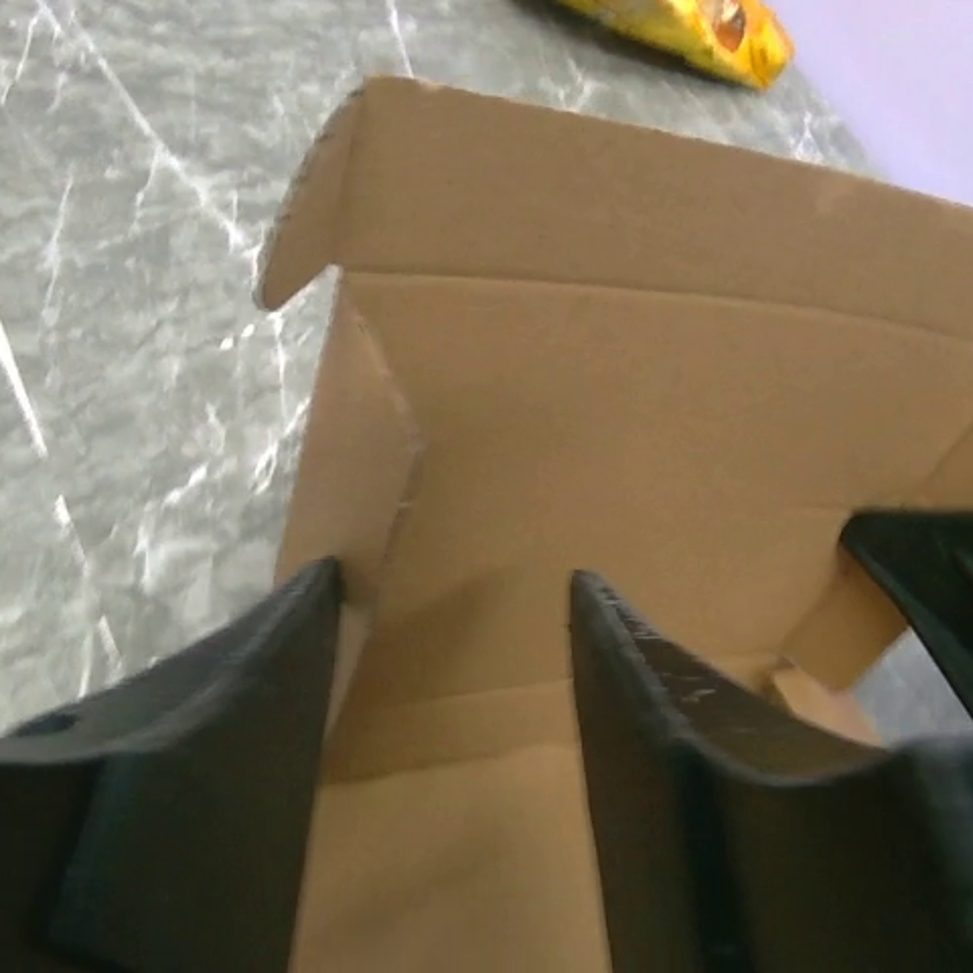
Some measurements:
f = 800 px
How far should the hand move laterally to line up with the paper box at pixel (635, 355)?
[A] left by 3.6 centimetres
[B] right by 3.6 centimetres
B
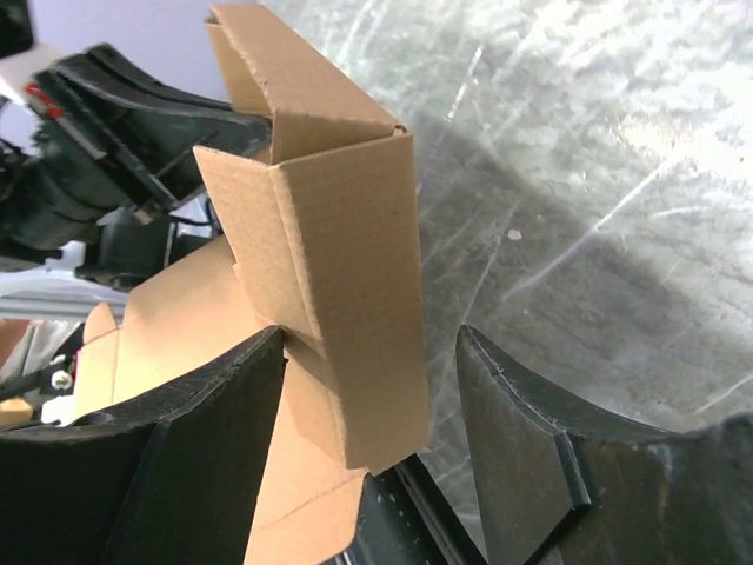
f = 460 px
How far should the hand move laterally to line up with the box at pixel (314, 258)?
Left by 1.2 centimetres
